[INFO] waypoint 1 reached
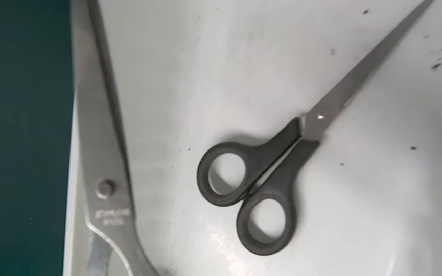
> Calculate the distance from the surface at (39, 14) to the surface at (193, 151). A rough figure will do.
16 cm
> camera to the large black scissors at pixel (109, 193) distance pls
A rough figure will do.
10 cm
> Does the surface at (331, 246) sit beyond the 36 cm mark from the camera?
no
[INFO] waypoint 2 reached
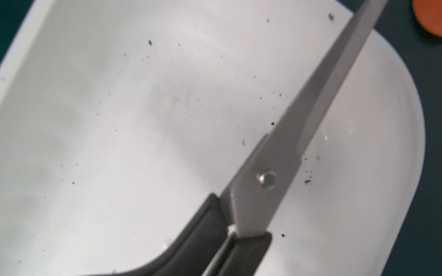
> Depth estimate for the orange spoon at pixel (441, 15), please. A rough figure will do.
25 cm
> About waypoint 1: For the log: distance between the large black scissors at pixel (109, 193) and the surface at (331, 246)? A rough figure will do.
12 cm
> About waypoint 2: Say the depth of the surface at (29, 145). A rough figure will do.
16 cm
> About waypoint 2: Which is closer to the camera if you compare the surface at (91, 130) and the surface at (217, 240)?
the surface at (217, 240)
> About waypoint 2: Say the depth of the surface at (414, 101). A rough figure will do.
16 cm
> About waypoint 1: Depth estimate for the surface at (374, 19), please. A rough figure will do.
17 cm
